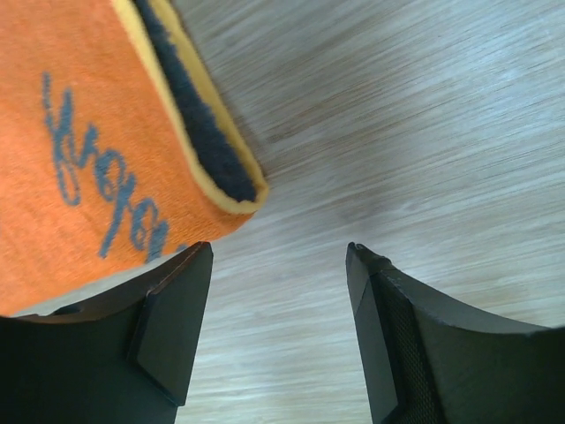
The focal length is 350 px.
Is the orange towel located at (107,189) leftwards compared to the claw?
A: No
B: Yes
B
From this vantage point, how far off is the orange towel?
A: 33.3 cm
B: 17.4 cm
B
